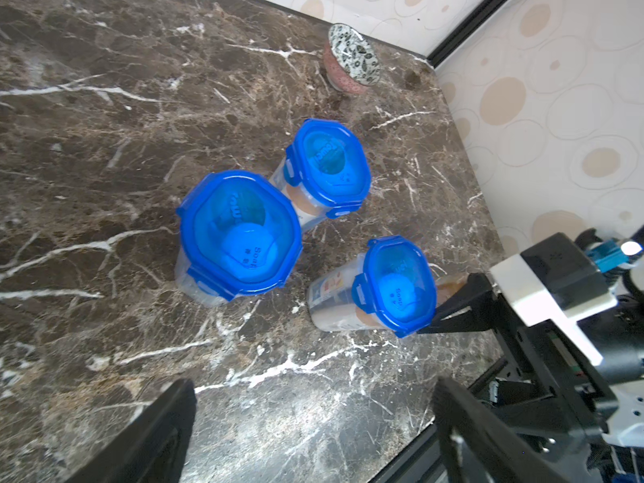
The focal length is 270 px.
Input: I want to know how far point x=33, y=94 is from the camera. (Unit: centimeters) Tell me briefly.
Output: The estimated depth of point x=33, y=94 from the camera is 25.9 centimeters.
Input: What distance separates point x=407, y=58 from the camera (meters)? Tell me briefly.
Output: In this image, the depth of point x=407, y=58 is roughly 0.700 meters.
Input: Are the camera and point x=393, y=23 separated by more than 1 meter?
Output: No.
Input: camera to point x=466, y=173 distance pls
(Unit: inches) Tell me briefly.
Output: In this image, the depth of point x=466, y=173 is roughly 27.6 inches.
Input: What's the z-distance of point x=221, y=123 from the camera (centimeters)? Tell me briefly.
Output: Relative to the camera, point x=221, y=123 sits at a depth of 36.3 centimeters.
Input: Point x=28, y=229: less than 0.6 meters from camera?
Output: Yes.
